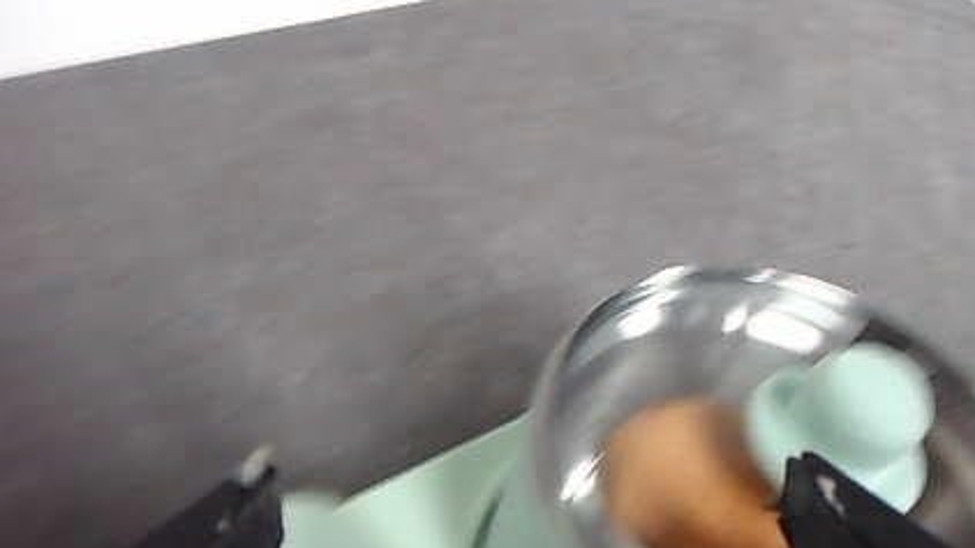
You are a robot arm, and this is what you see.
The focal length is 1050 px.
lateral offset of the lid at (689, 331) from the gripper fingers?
Right 1.9 in
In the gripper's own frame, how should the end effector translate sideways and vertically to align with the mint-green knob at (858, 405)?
Right 3.2 in, down 2.5 in
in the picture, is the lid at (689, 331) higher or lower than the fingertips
Higher
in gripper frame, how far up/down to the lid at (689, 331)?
Down 3.0 in
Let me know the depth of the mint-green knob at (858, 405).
10.6 in
